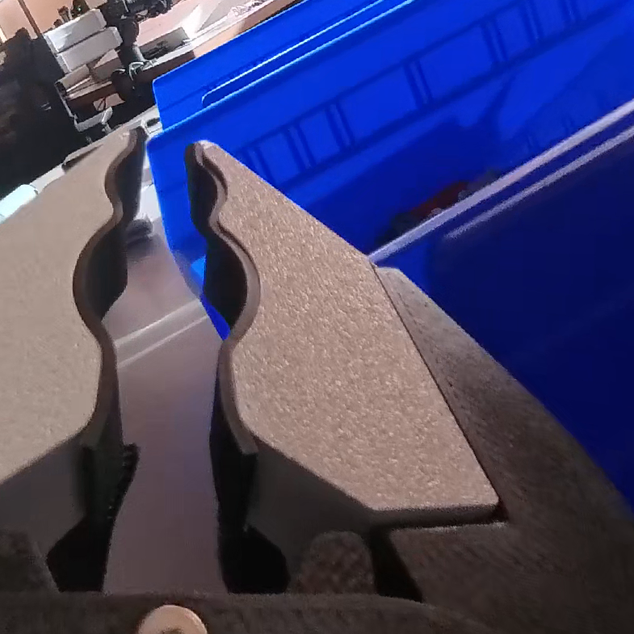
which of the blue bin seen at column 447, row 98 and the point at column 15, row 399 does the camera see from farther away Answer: the blue bin seen at column 447, row 98
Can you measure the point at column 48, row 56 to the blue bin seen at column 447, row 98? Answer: 148.5 centimeters
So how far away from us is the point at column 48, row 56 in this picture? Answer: 149.0 centimeters
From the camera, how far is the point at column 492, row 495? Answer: 7.6 centimeters
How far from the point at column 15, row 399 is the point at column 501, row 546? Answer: 5.2 centimeters
